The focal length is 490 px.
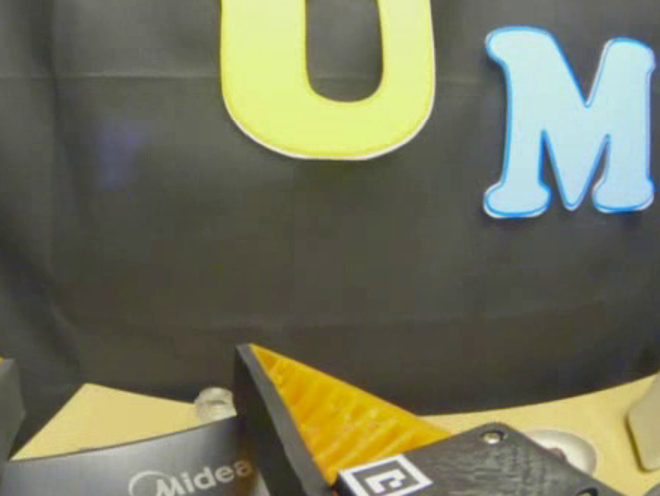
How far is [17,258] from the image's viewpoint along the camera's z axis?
64.9 centimetres

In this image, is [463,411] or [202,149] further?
[463,411]

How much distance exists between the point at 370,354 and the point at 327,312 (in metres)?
0.119

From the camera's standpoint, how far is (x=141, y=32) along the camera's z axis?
0.580m

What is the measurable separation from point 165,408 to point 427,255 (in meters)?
0.505

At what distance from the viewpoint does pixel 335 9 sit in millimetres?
617

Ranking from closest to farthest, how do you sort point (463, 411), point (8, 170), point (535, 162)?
point (8, 170) → point (535, 162) → point (463, 411)

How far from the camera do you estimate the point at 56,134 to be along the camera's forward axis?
1.968ft

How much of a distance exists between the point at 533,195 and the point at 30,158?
79.1 centimetres

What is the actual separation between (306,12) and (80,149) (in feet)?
1.338

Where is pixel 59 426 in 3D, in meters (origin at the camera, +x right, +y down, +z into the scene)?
(-0.396, 0.364, 0.659)

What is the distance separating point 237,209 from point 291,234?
8.8cm

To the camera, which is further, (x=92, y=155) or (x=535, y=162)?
(x=535, y=162)

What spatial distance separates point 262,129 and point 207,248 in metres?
0.206

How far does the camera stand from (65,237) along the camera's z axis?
64.2cm

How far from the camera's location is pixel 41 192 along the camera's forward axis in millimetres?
618

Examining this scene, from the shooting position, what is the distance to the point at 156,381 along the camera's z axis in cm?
75.8

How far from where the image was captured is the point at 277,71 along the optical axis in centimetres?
61.2

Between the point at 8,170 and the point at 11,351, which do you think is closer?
the point at 8,170

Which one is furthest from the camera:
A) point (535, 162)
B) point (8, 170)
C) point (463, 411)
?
point (463, 411)

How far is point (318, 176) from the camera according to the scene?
65.9cm

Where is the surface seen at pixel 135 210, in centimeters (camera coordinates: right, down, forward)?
(-27.7, -5.7, 64.1)

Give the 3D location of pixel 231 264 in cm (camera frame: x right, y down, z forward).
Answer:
(-14.1, 2.7, 68.6)
